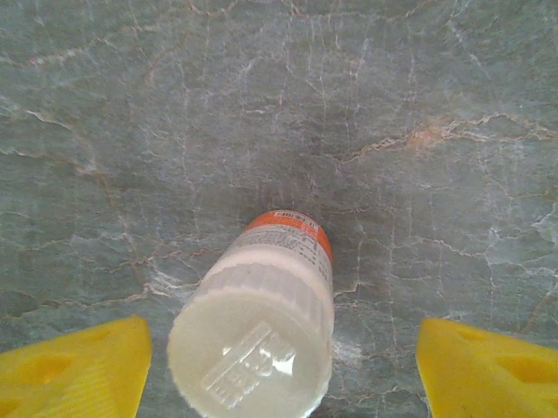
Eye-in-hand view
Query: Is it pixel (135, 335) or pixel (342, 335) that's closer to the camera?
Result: Pixel (135, 335).
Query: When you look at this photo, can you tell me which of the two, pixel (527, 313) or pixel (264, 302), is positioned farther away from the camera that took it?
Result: Pixel (527, 313).
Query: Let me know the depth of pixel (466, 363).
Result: About 6.9 cm.
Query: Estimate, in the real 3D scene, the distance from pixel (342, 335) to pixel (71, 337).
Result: About 12.4 cm.
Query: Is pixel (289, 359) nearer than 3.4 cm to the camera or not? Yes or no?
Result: No.
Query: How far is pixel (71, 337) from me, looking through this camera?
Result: About 7.7 cm.
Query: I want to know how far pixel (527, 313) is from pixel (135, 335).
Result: About 16.5 cm.
